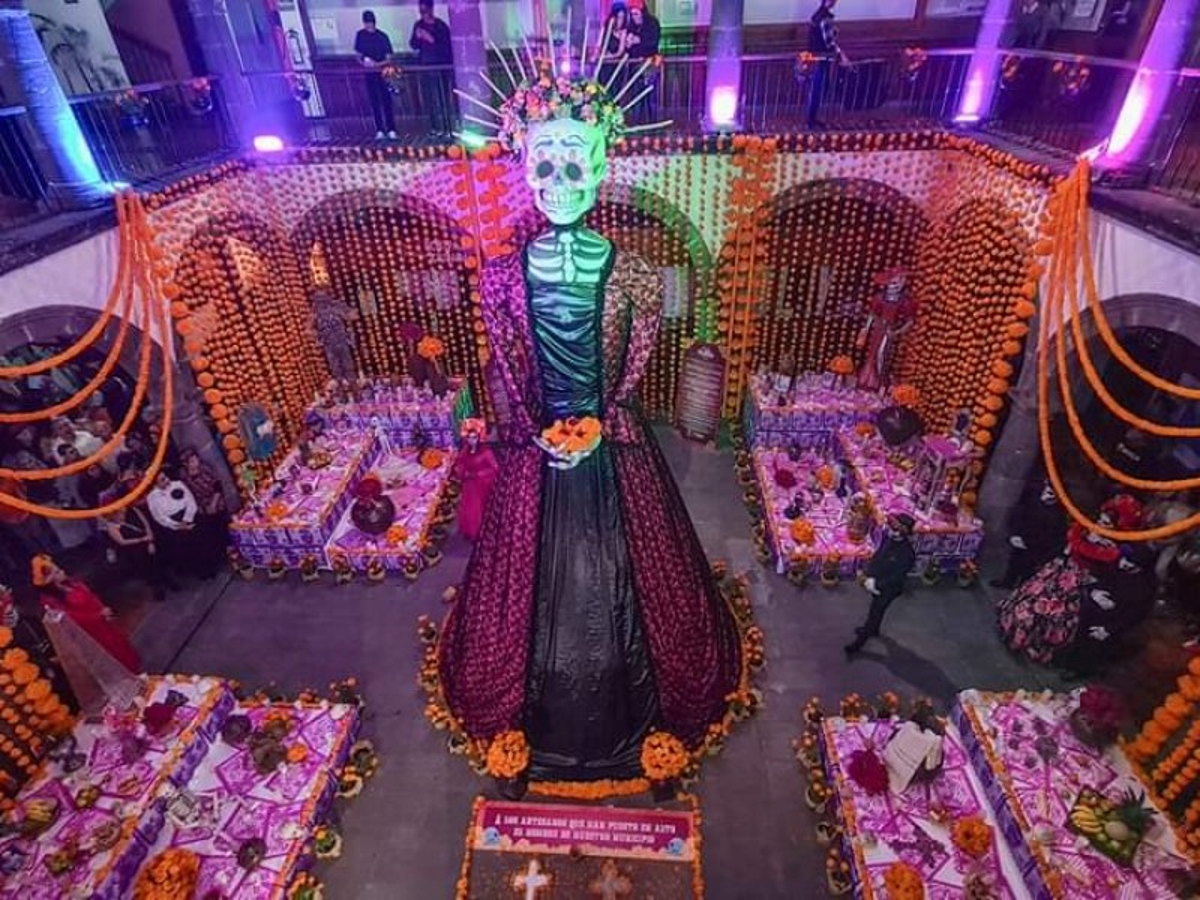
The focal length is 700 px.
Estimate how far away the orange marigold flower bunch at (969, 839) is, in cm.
456.2
